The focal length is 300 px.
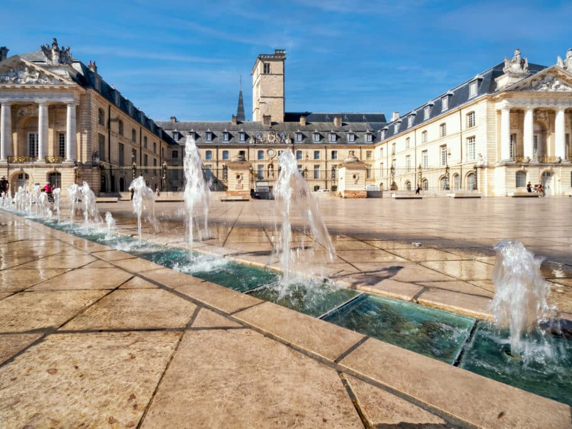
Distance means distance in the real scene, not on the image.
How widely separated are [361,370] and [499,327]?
1.10m

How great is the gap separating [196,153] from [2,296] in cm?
399

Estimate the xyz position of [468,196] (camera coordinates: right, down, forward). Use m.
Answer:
(16.30, -1.58, 26.46)

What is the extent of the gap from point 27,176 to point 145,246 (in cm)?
3173

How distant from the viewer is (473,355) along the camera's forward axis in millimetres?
1462

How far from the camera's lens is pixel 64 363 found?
1257 mm

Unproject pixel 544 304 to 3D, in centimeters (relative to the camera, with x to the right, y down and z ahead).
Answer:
(155, 54, 178)

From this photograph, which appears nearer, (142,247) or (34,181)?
(142,247)

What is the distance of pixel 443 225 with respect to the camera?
672 cm

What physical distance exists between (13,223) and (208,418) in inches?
370

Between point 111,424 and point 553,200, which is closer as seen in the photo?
point 111,424

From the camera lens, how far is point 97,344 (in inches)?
56.3

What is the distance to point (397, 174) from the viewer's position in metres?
44.3

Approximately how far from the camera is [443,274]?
108 inches

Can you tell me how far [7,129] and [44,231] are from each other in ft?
102

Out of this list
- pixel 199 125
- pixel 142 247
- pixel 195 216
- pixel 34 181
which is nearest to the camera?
pixel 142 247

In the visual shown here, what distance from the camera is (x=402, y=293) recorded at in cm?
221

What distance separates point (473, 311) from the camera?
1.86m

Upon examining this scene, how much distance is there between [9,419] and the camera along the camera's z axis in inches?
36.7

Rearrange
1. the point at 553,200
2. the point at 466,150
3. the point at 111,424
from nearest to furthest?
1. the point at 111,424
2. the point at 553,200
3. the point at 466,150

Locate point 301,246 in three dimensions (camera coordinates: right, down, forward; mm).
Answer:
(229, 464, 4301)

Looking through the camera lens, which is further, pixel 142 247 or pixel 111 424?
pixel 142 247

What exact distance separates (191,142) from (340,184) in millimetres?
19791
